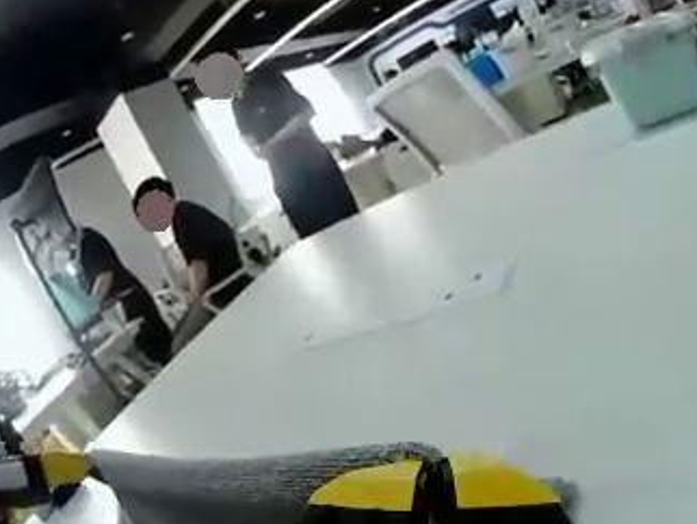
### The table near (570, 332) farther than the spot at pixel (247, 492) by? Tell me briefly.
10.1cm behind.

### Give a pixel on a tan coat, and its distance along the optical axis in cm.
No tan coat in view, so I can't say.

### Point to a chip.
This photo doesn't show any chip.

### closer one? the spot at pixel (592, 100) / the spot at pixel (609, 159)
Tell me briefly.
The spot at pixel (609, 159) is nearer.

